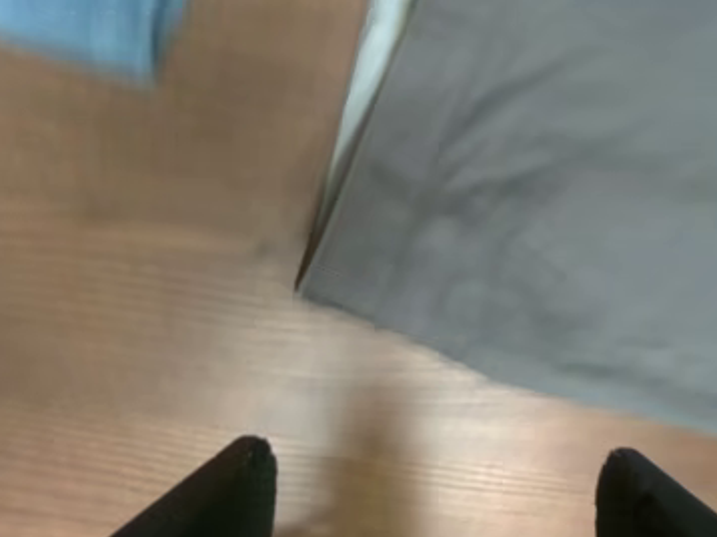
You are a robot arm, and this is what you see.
**my fingertips and the grey cloth at pixel (707, 209): how far apart? Tell me briefly.**
Distance is 0.329 metres.

